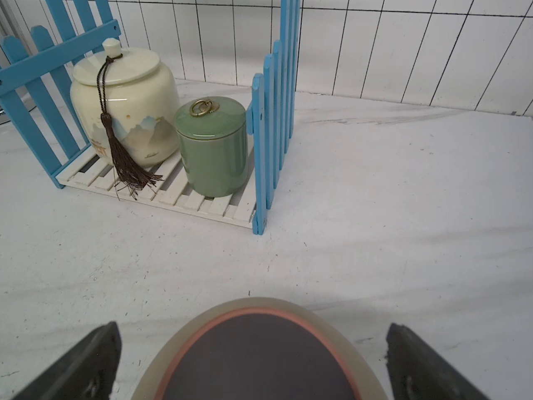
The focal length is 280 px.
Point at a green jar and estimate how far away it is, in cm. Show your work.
Location: (209, 120)
Edge pixels: (209, 97), (214, 197)
Span in the image = √((214 − 209)² + (197 − 97)²) = 100 px
Physical span ≈ 11.0 cm
Depth = focal length × physical span / span in the image = 280 × 11.0 / 100 = 30.8 cm
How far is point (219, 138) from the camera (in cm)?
28.6
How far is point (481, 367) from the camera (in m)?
0.222
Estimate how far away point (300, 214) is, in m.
0.340
